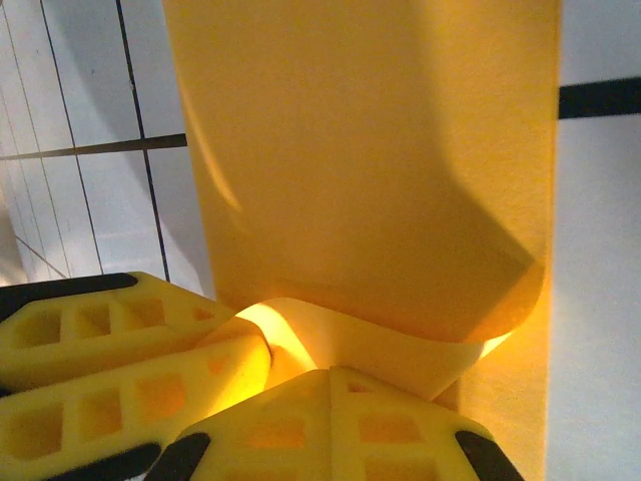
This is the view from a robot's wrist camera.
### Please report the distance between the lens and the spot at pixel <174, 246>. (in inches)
The camera is 5.7 inches from the spot at pixel <174, 246>.

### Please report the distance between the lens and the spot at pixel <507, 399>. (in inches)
The camera is 2.5 inches from the spot at pixel <507, 399>.

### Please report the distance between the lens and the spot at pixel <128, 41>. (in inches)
The camera is 5.3 inches from the spot at pixel <128, 41>.

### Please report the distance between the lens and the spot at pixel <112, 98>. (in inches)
The camera is 6.2 inches from the spot at pixel <112, 98>.

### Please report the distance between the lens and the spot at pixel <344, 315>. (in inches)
The camera is 3.4 inches from the spot at pixel <344, 315>.

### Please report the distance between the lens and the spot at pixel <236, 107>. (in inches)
The camera is 3.8 inches from the spot at pixel <236, 107>.

